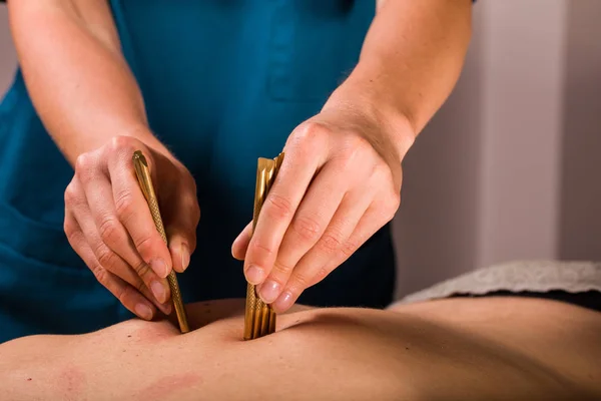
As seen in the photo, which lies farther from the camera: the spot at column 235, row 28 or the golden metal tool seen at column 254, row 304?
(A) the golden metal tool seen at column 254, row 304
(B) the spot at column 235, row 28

B

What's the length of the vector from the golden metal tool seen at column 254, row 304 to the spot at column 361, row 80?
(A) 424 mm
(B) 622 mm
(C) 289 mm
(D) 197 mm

D

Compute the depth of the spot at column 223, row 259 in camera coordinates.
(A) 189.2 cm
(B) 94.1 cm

B

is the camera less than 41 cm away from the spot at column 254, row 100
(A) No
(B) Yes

A

